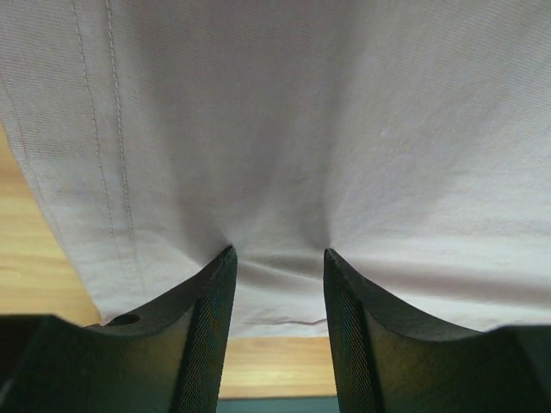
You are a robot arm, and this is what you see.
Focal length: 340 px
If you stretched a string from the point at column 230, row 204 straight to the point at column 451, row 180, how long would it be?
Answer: 0.08 metres
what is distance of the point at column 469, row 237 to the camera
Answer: 0.15 metres
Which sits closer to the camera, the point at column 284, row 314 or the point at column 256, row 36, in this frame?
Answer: the point at column 256, row 36
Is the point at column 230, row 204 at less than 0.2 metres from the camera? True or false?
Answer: true
